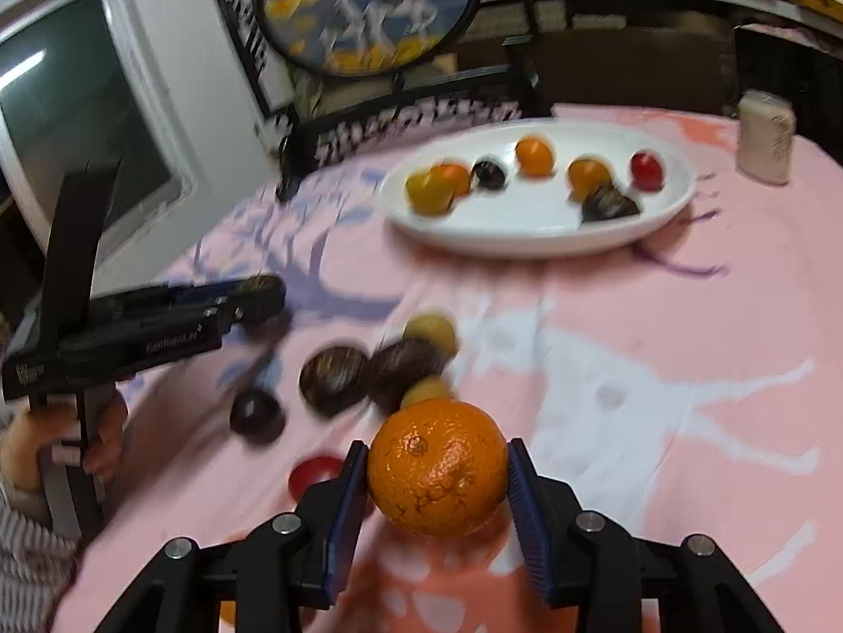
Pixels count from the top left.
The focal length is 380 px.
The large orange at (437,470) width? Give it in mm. About 42 millimetres across.
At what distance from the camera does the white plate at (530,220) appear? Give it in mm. Somewhere near 261 millimetres.
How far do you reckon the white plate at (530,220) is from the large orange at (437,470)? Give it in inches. Around 8.4 inches, point to point.
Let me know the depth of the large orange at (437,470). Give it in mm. Its depth is about 105 millimetres.
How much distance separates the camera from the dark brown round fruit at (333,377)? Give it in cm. I'd estimate 17.9 centimetres.
